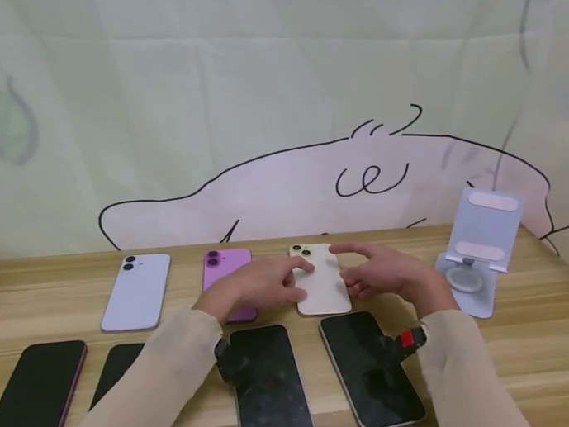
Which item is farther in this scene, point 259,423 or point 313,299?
point 313,299

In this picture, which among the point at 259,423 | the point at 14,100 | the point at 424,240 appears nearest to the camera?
the point at 259,423

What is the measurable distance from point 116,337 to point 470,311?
1.447 feet

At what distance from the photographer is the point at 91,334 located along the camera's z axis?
0.478 meters

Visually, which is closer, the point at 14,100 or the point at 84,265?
the point at 14,100

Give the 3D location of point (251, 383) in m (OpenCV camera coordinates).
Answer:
(-0.035, 0.199, 0.430)

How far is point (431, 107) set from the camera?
566 millimetres

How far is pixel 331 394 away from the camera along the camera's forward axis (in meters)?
0.430

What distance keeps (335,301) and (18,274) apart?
1.446ft

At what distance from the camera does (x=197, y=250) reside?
617 millimetres

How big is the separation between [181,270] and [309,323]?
0.669ft

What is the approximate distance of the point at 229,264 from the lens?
58.3cm

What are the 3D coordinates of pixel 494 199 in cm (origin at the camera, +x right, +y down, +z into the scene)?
(26.0, -1.9, 51.2)

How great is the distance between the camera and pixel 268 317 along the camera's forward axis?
1.720 feet

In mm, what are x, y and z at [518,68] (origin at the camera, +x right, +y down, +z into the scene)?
(322, -222, 563)

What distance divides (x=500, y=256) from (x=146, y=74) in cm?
49.8

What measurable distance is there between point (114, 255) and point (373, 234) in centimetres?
41.5

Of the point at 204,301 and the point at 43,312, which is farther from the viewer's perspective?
the point at 43,312

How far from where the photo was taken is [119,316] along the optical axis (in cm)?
49.5

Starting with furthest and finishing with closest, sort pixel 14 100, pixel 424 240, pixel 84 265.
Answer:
pixel 424 240 → pixel 84 265 → pixel 14 100

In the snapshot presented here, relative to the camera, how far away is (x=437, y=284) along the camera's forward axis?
0.423m

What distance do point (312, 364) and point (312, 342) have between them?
0.030 meters

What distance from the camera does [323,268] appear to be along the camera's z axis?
1.913 feet
